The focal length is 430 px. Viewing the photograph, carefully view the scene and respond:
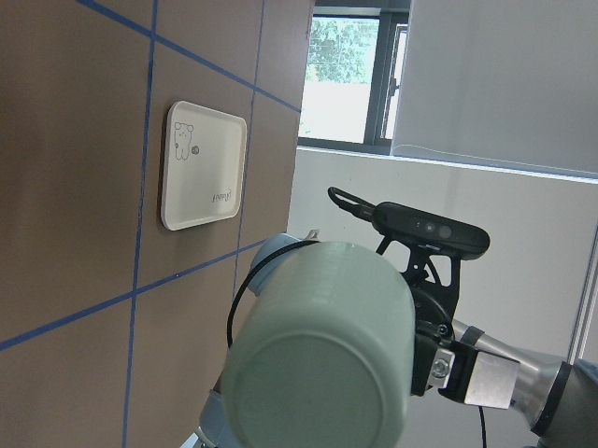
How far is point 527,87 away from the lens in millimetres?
2140

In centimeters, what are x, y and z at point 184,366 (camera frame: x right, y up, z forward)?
(-23.9, -29.4, 90.6)

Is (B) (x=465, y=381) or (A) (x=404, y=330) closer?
(A) (x=404, y=330)

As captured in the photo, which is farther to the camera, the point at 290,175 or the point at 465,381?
the point at 290,175

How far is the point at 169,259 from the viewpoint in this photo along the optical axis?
783mm

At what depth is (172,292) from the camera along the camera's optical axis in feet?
2.653

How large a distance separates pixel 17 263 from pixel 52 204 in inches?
3.07

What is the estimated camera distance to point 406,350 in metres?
0.218

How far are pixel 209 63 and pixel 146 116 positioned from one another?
0.210 m

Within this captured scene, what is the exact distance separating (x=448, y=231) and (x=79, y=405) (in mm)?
572

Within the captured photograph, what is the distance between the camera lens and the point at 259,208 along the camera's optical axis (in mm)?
1163

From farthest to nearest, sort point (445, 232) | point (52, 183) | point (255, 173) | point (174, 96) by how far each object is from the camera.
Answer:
1. point (255, 173)
2. point (174, 96)
3. point (52, 183)
4. point (445, 232)

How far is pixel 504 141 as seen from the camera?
2.204m

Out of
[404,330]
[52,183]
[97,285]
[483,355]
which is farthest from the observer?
[97,285]

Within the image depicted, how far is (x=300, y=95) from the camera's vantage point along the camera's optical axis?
134.1 centimetres

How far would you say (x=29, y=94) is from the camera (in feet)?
1.512

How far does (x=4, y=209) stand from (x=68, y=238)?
0.100 m

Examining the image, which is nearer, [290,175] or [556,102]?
[290,175]

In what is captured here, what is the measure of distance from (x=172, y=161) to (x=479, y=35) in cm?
201.9

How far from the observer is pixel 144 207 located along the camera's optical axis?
686 mm

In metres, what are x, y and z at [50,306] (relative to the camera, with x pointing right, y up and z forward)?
(-0.308, -0.100, 0.538)

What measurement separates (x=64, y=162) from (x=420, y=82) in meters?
2.121

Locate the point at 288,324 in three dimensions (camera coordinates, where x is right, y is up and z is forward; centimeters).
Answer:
(-0.5, -4.6, 20.1)
